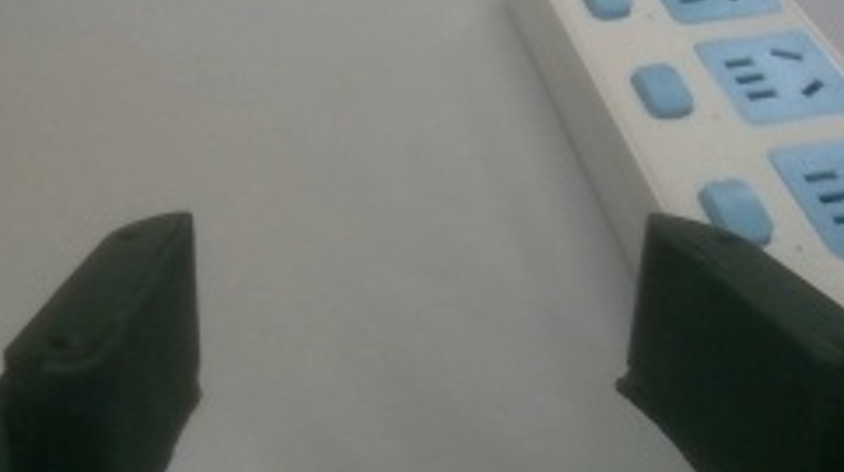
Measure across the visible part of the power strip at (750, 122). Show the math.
True size ≈ 8.1 cm
Edge pixels: (617, 235), (836, 50)
Apparent size = √((836 - 617)² + (235 - 50)²) = 287 px
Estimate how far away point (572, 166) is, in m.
0.227
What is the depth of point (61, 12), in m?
0.278
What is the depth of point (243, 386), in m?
0.188
